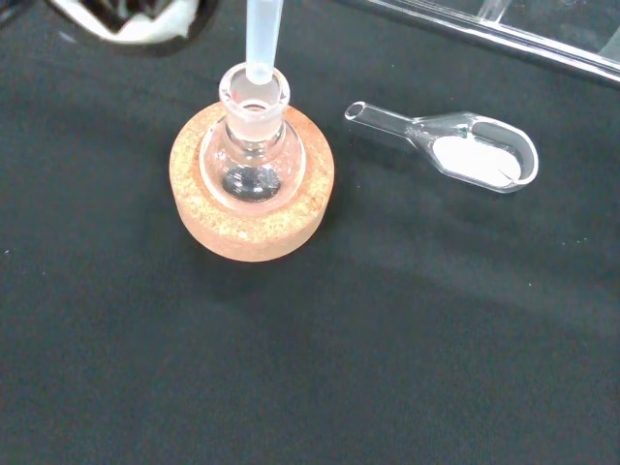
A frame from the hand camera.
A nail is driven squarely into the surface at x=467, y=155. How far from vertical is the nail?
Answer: 32 deg
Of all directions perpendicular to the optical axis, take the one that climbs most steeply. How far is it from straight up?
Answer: 67 deg
